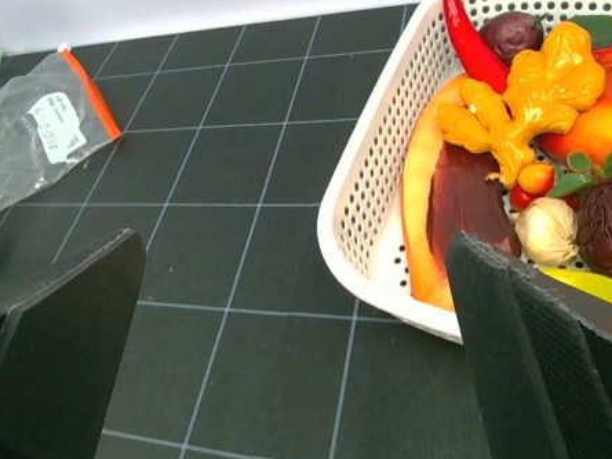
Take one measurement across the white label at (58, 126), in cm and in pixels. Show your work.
Real size ≈ 5.0 cm
Edge pixels: (39, 135), (77, 119)
Apparent size = √((77 - 39)² + (135 - 119)²) = 41 px
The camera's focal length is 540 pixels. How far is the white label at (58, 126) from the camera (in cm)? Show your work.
Depth = focal length · real size / apparent size = 540 · 5.0 / 41 = 65.9 cm
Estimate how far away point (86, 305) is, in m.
0.111
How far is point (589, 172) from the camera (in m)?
0.383
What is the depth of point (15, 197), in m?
0.617
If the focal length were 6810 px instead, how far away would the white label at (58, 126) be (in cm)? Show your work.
Depth = focal length · real size / apparent size = 6810 · 5.0 / 41 = 830.5 cm
